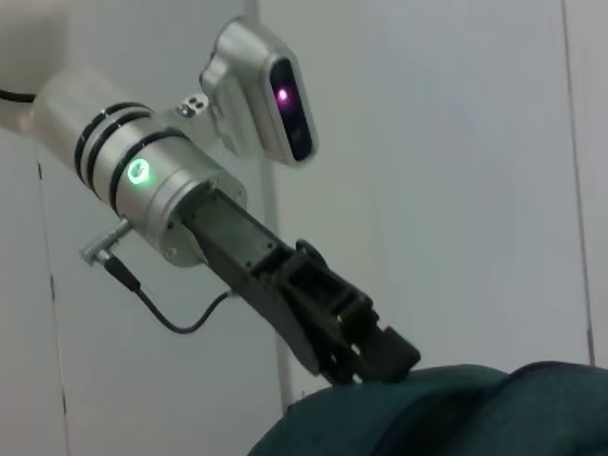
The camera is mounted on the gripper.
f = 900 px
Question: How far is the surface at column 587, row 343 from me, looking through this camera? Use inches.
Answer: 28.6 inches

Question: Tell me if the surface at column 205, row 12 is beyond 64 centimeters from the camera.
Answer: Yep

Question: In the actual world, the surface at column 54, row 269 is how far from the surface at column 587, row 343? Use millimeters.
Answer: 903 millimeters

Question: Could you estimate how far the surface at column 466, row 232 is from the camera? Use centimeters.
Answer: 87.2 centimeters

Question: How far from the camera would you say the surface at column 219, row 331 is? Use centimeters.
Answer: 143.5 centimeters

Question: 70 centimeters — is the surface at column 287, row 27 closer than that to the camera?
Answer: Nope

